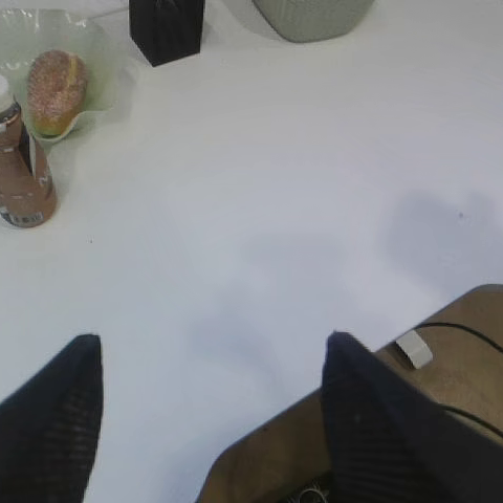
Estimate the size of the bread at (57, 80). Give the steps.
Real size ≈ 9.3 cm
Edges: (57, 50), (57, 134)
Size in pixels = 134 − 50 = 84 px
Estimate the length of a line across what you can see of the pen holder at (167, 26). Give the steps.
Real size ≈ 9.6 cm
Edges: (130, 33), (201, 33)
Size in pixels = 201 − 130 = 71 px
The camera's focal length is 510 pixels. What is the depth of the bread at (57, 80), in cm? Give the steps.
Distance = focal length × real size / size in pixels = 510 × 9.3 / 84 = 56.5 cm
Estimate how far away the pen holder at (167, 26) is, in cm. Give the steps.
Distance = focal length × real size / size in pixels = 510 × 9.6 / 71 = 69.0 cm
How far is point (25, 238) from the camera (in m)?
0.52
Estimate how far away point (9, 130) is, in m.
0.42
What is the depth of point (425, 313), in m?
0.50
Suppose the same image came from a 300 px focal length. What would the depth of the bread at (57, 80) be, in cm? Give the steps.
Distance = focal length × real size / size in pixels = 300 × 9.3 / 84 = 33.2 cm
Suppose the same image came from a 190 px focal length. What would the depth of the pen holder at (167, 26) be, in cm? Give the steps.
Distance = focal length × real size / size in pixels = 190 × 9.6 / 71 = 25.7 cm
